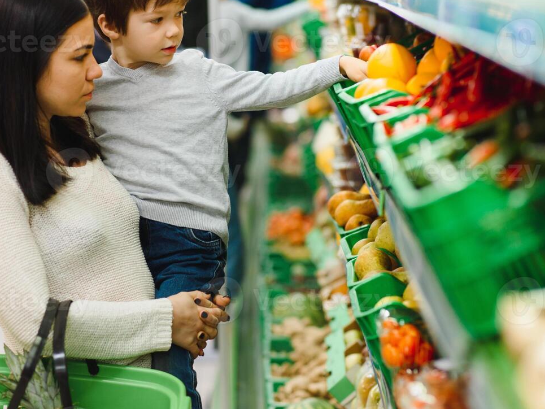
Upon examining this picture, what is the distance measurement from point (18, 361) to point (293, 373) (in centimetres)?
185

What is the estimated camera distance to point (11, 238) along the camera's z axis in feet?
5.04

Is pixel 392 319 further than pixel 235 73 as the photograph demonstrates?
No

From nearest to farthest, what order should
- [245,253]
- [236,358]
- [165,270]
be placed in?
[165,270]
[236,358]
[245,253]

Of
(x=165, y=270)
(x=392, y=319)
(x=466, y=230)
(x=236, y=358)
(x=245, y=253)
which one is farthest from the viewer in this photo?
(x=245, y=253)

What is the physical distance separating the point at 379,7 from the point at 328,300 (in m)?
1.11

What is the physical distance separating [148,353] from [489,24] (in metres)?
1.17

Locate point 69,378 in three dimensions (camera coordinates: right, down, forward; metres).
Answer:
(-0.41, 0.35, 1.62)

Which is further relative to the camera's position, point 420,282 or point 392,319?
point 392,319

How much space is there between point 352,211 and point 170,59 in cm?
65

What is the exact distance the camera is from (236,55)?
463 cm

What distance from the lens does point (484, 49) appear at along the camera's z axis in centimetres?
88

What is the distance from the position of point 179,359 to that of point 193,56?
83cm

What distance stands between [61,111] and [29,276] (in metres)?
0.40

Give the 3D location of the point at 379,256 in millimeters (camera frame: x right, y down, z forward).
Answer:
(243, 118, 1823)

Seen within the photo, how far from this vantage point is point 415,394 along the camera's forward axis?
4.06 ft

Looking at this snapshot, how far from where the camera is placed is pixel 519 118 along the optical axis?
3.42ft

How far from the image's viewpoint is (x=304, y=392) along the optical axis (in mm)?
2999

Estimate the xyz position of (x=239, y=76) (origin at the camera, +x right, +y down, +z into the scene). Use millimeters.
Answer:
(-89, -340, 2124)

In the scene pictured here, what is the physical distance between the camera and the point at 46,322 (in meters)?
1.53

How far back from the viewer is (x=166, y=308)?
68.2 inches

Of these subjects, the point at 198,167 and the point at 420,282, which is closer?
the point at 420,282

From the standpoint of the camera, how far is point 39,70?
167cm
